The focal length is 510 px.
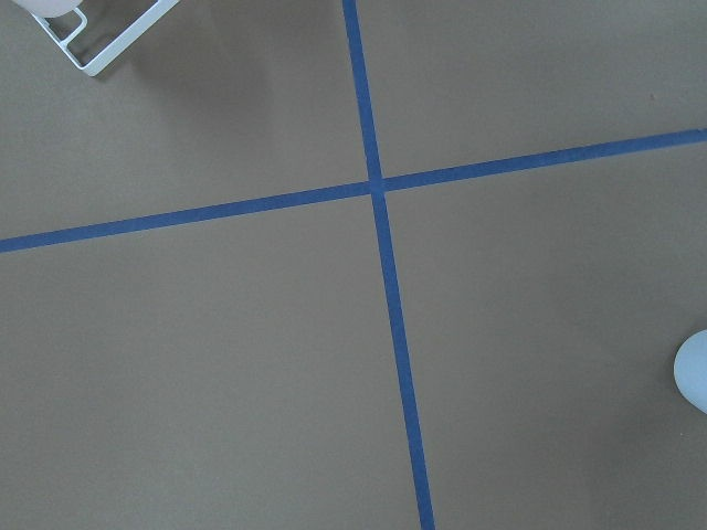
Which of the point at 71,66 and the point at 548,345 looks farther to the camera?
the point at 71,66

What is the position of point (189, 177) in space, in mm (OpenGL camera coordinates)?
(-125, 69, -391)

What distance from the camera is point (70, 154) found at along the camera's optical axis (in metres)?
0.398

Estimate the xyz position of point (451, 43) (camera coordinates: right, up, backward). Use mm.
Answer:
(72, 166, -380)

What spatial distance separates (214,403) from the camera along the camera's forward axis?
0.386m

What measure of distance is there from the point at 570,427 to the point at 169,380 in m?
0.297

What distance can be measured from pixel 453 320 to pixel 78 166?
12.18 inches

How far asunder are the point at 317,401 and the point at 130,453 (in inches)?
5.85

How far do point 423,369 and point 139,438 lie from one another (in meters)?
0.221

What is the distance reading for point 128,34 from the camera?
39.0 centimetres

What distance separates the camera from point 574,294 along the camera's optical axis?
0.370 m

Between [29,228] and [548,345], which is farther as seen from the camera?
[29,228]

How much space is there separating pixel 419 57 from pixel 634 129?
0.164m

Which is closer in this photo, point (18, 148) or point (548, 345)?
point (548, 345)

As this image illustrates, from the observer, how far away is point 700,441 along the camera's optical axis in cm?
36.2

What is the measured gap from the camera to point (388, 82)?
0.382 m

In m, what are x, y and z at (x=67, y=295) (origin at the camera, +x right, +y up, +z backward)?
(-0.220, -0.021, -0.395)

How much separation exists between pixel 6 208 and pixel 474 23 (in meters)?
0.385

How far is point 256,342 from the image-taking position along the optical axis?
0.384 meters

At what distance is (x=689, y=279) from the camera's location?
364mm

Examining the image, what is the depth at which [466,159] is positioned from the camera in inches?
14.84
